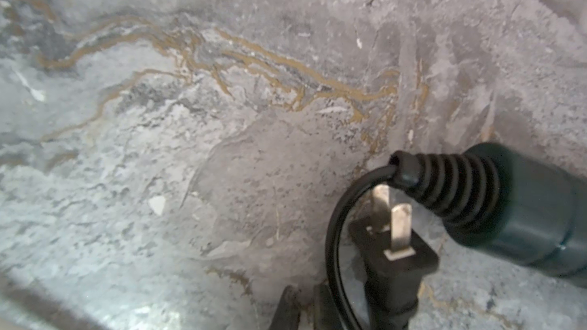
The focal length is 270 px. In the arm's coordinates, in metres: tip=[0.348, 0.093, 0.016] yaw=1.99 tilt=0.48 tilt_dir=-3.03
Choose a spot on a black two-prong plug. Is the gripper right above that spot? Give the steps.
Black two-prong plug: at (393, 244)
Spot straight below the gripper: (308, 293)
Error right in the picture ≈ 0.026 m
Error up in the picture ≈ 0.021 m
Picture right, in the arm's axes = (cos(yaw), sin(yaw)) = (cos(1.99), sin(1.99)) = (-0.407, 0.913)
Picture up, in the arm's axes = (-sin(yaw), cos(yaw)) = (-0.913, -0.407)
Move = error right * picture right + error up * picture up = 0.026 * (-0.407, 0.913) + 0.021 * (-0.913, -0.407) = (-0.030, 0.015) m
New position = tip + move = (0.348, 0.093) + (-0.030, 0.015) = (0.318, 0.108) m
Length of the move = sqrt((-0.030)^2 + 0.015^2) = 0.034 m
Lined up (within 0.02 m)? 0.034 >= 0.02, so no
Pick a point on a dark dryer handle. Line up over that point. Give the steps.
Dark dryer handle: at (566, 219)
Spot straight below the gripper: (308, 293)
Error right in the picture ≈ 0.074 m
Error up in the picture ≈ 0.032 m
Picture right, in the arm's axes = (cos(yaw), sin(yaw)) = (cos(1.99), sin(1.99)) = (-0.407, 0.913)
Picture up, in the arm's axes = (-sin(yaw), cos(yaw)) = (-0.913, -0.407)
Move = error right * picture right + error up * picture up = 0.074 * (-0.407, 0.913) + 0.032 * (-0.913, -0.407) = (-0.059, 0.055) m
New position = tip + move = (0.348, 0.093) + (-0.059, 0.055) = (0.289, 0.148) m
Length of the move = sqrt((-0.059)^2 + 0.055^2) = 0.081 m
Already lined up (within 0.02 m)? 0.081 >= 0.02, so no
